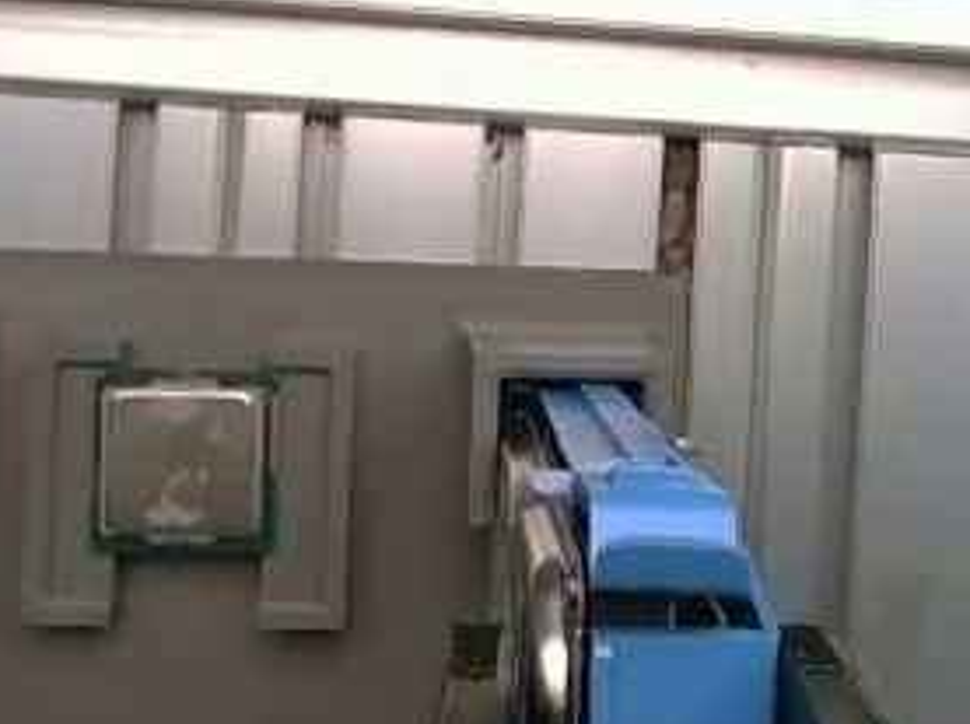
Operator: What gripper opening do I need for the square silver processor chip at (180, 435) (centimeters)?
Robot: roughly 3.4 centimeters
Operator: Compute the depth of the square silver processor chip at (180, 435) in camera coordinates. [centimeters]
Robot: roughly 28.1 centimeters
